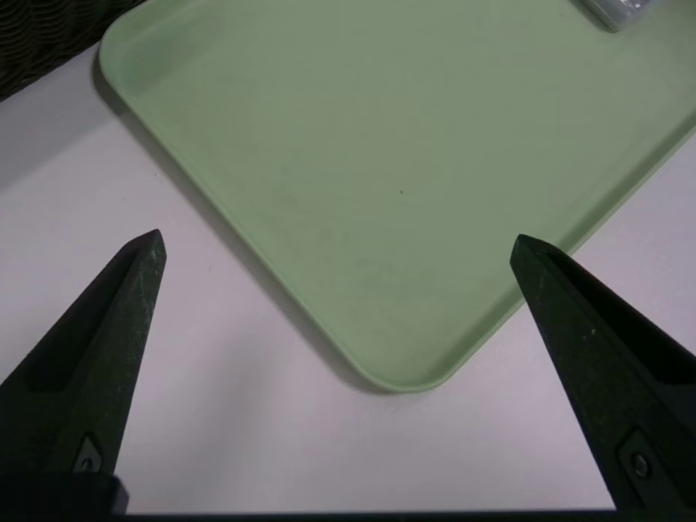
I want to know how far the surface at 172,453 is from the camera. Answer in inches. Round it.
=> 8 inches.
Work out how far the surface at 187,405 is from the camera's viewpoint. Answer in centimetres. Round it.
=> 22 centimetres.
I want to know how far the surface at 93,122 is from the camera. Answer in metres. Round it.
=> 0.25 metres.
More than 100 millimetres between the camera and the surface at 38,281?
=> Yes.
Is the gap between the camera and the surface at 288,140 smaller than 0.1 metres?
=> No.
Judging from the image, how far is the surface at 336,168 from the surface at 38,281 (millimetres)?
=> 169 millimetres.
